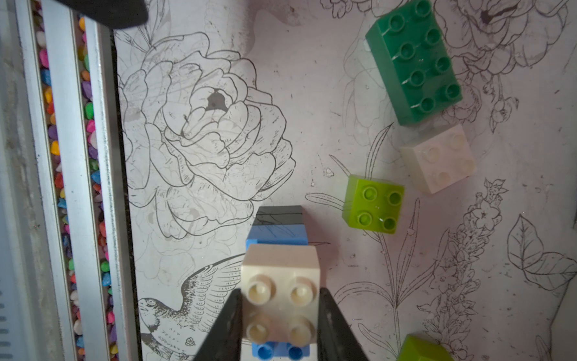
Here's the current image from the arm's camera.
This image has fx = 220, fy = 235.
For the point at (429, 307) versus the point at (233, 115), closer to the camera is the point at (233, 115).
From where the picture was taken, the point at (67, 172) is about 16.0 cm away.
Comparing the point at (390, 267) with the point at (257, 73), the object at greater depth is the point at (390, 267).
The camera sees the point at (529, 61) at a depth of 15.4 cm.
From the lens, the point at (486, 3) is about 14.9 cm away.
